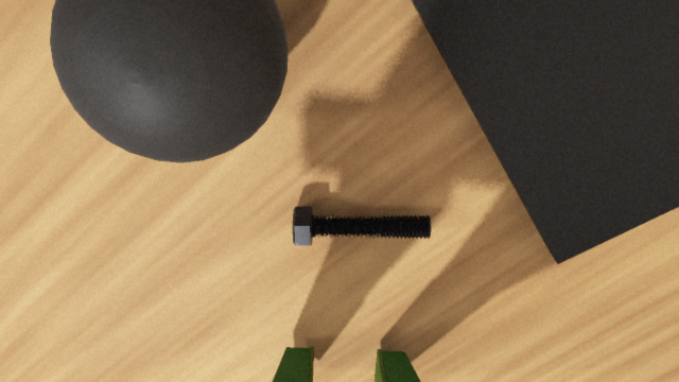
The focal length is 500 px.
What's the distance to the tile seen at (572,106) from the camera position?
Roughly 4.3 in from the viewpoint.
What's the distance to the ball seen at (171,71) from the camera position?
Roughly 2.9 in from the viewpoint.
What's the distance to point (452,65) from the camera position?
Roughly 4.1 in from the viewpoint.
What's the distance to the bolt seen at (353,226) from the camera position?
Roughly 4.7 in from the viewpoint.
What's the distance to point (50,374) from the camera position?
Roughly 6.0 in from the viewpoint.
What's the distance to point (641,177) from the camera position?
Roughly 4.5 in from the viewpoint.
